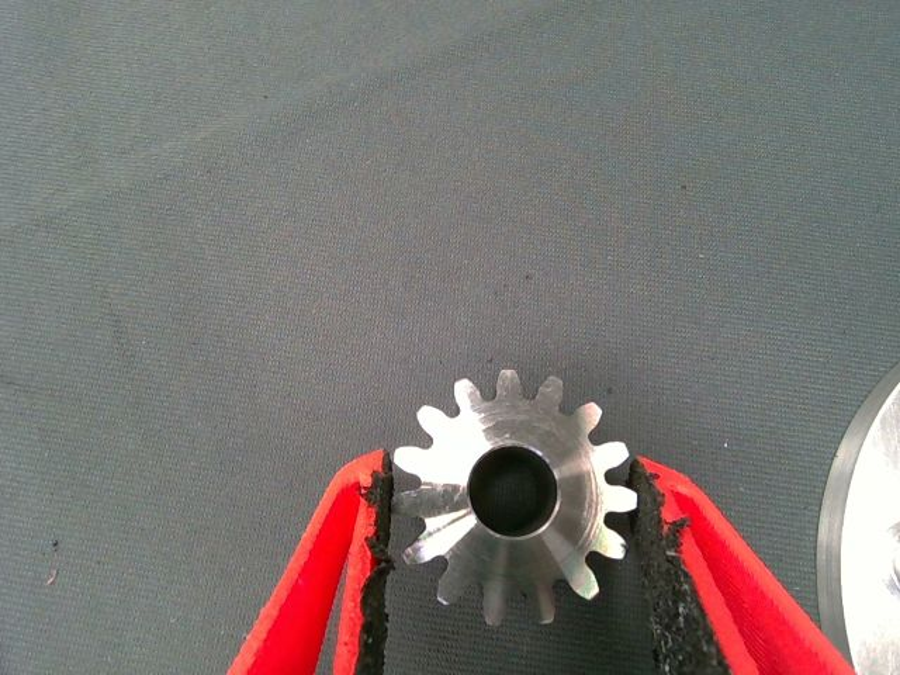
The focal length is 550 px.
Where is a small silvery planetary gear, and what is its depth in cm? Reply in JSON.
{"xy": [516, 436], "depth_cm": 9.1}
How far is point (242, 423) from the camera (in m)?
0.120
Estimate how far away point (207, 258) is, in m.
0.130
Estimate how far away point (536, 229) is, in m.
0.131
